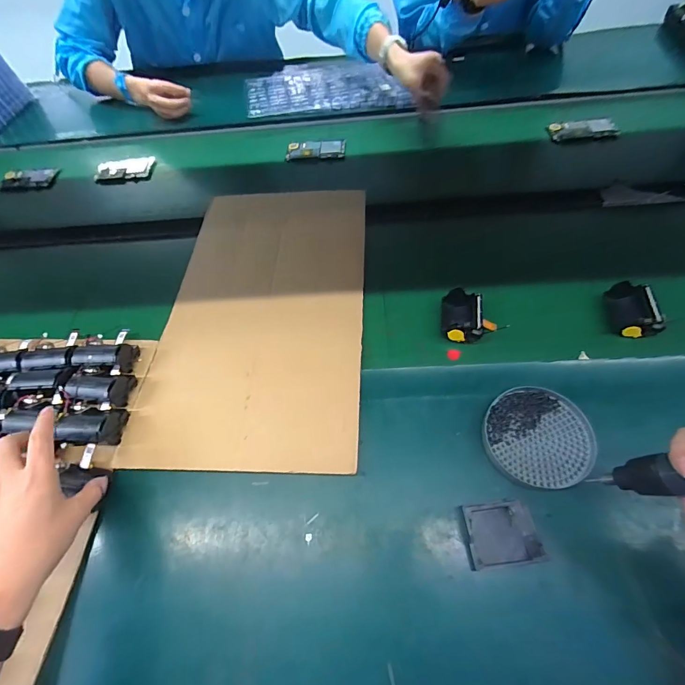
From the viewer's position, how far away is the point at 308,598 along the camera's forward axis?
375 mm

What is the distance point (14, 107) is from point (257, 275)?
96.4 centimetres

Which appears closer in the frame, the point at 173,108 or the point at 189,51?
the point at 173,108

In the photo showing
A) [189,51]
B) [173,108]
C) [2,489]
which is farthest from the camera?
[189,51]

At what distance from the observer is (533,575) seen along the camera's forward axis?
1.165ft

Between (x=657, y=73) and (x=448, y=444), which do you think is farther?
(x=657, y=73)

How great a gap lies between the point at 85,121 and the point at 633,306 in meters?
1.476

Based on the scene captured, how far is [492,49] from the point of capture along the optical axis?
3.416 feet

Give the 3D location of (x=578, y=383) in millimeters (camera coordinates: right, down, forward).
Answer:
(297, 52, 466)

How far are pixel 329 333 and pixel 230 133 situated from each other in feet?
1.931

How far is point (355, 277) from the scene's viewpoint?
59.5 centimetres

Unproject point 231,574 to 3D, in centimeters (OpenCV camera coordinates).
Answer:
(-11.8, 24.8, 39.2)

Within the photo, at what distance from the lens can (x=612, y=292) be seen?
520 mm

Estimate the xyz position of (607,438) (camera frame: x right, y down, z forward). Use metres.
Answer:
(0.289, 0.104, 0.403)

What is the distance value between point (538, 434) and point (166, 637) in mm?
450

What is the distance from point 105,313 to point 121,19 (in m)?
0.843

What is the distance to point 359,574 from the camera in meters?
0.383

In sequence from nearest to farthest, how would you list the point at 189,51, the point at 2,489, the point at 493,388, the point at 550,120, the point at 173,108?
the point at 2,489 < the point at 493,388 < the point at 550,120 < the point at 173,108 < the point at 189,51

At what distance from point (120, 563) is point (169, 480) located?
0.096 metres

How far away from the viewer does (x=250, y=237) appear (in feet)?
2.143

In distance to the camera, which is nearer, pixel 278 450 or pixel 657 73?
pixel 278 450

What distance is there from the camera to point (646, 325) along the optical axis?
473 millimetres

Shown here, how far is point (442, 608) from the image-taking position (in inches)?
14.21
